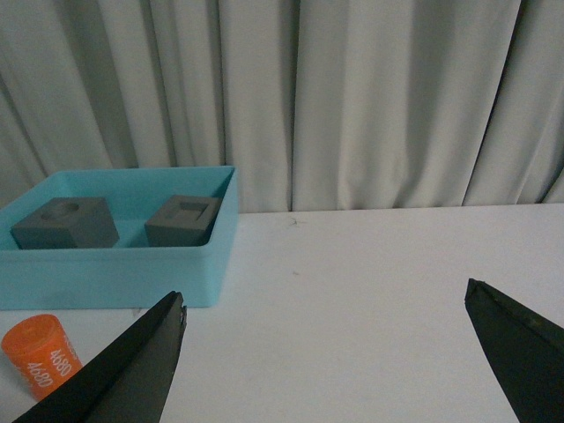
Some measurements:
Relative to the gripper, how far over to the left or right is the orange cylinder? A rough figure will do.
=> 23 cm to the left
How far away does the orange cylinder sit from the point where this was shot? A rough figure will do.
=> approximately 32 cm
What's the gripper-frame vertical offset between the gripper's line and the orange cylinder? A rough figure will do.
=> 19 cm down
